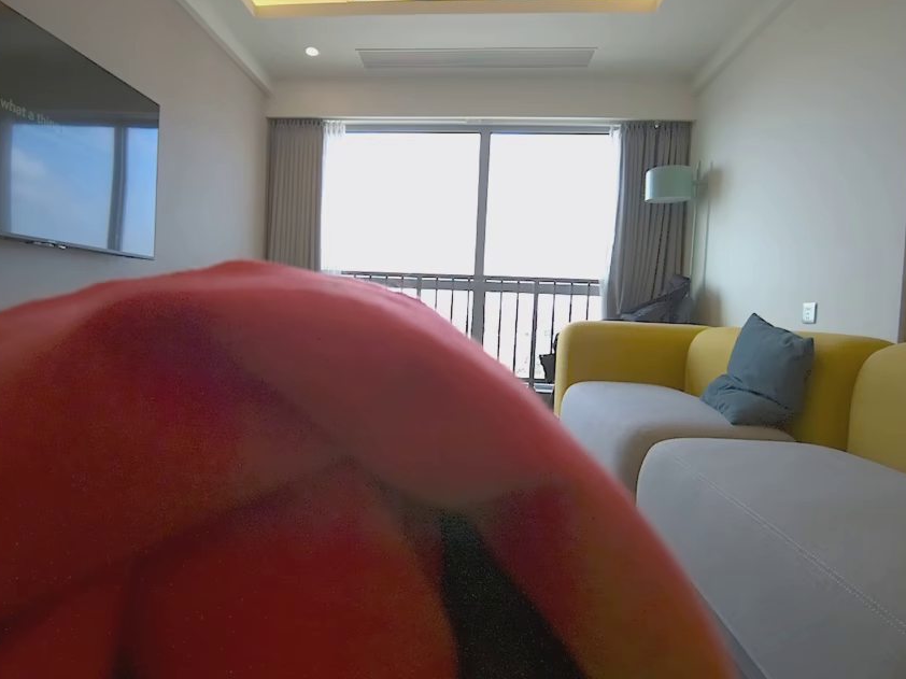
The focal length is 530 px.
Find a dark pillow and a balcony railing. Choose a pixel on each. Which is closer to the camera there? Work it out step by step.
Dark pillow: at (756, 395), depth: about 171.0 cm
Balcony railing: at (513, 311), depth: about 383.5 cm
Depths: 171.0 < 383.5
Closer: dark pillow
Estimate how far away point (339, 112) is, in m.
3.789
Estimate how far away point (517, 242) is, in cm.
387.8
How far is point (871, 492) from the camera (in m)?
1.052
